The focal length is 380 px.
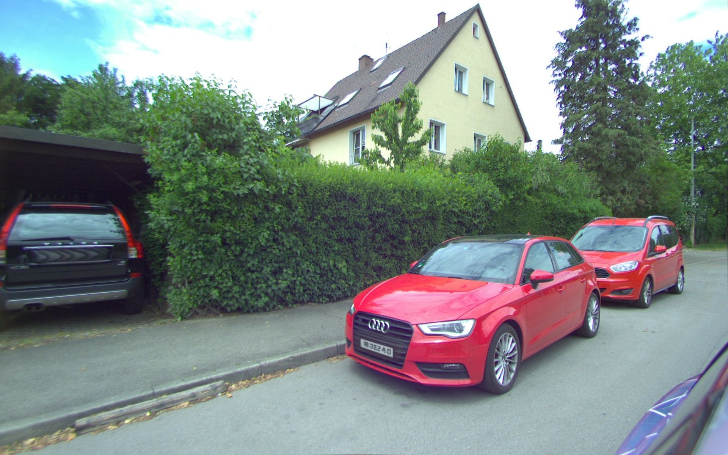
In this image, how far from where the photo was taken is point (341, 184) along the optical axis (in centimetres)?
651

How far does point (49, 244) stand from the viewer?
4786 millimetres

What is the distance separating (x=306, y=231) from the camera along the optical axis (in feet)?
20.7

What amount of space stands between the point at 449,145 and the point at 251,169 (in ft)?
42.7

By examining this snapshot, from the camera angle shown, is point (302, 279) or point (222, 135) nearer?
point (222, 135)

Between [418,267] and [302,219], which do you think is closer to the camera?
[418,267]

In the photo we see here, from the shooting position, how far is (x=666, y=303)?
24.1ft

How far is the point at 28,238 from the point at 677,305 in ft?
34.8

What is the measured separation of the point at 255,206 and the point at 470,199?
5.54 metres

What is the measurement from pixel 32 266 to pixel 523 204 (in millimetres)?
10551

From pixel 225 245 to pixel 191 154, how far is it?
4.47 feet

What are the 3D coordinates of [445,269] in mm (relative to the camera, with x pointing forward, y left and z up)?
(5472, -1259, -639)

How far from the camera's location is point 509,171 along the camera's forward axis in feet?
33.6

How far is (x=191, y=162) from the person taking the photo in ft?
17.3

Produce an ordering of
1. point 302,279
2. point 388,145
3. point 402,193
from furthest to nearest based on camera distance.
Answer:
point 388,145 > point 402,193 > point 302,279

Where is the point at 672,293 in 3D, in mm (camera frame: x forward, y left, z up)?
(8492, -7069, -1526)

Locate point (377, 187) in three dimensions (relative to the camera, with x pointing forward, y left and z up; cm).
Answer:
(707, -34, 65)

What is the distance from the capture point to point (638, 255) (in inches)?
281

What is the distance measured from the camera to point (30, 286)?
4.62 m

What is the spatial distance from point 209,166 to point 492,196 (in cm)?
695

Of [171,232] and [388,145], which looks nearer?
[171,232]

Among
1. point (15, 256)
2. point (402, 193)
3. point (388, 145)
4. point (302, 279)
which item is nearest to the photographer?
point (15, 256)

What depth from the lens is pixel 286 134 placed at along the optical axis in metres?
6.87
